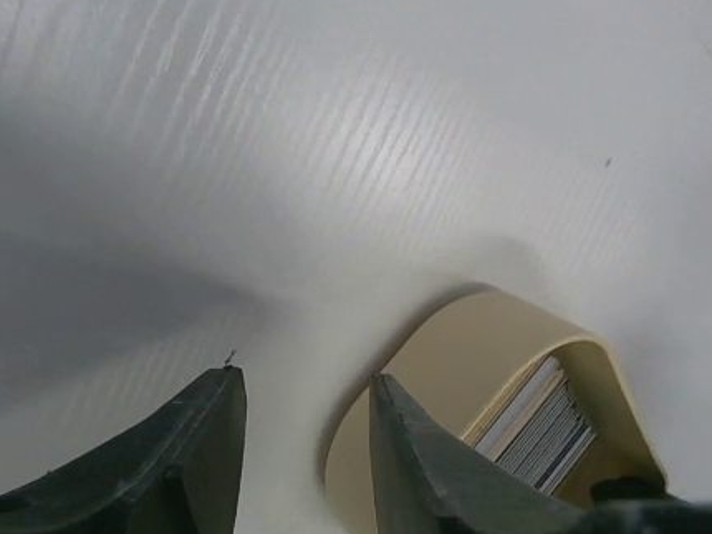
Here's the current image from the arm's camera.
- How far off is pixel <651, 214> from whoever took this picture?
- 28.7 centimetres
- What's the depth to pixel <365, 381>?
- 21.8 centimetres
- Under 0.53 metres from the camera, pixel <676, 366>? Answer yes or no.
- yes
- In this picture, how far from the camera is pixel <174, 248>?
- 15.6 centimetres
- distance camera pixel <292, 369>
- 19.6 centimetres
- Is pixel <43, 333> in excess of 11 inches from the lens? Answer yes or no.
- no
